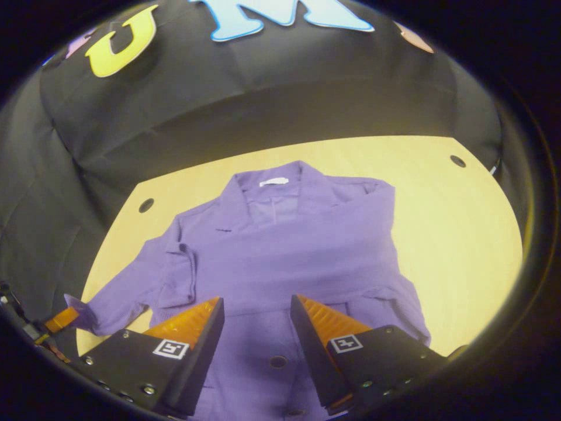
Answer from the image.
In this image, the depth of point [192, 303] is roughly 8.1 in.
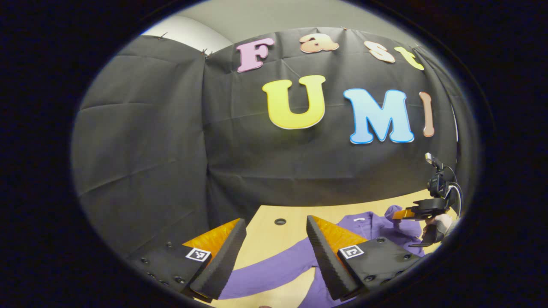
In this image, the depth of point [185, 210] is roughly 28.4 in.
